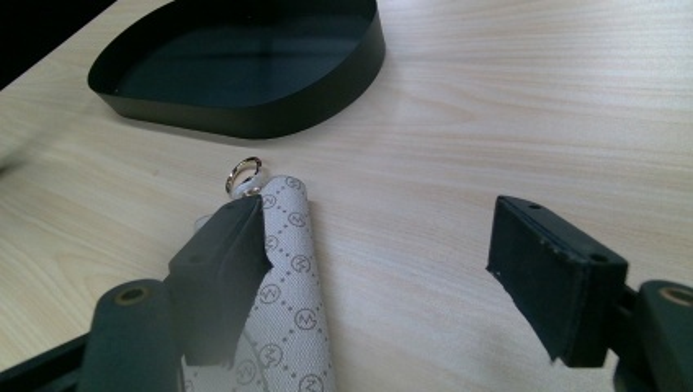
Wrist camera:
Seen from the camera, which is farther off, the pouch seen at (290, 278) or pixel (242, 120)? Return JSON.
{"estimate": "pixel (242, 120)"}
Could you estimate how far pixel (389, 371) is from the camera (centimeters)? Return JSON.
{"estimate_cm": 14}
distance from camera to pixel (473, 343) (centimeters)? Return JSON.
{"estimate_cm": 14}
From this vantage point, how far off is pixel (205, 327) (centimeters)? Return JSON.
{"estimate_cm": 7}
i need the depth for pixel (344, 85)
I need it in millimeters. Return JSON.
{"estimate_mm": 228}
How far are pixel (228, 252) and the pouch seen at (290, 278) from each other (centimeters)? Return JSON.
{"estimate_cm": 8}
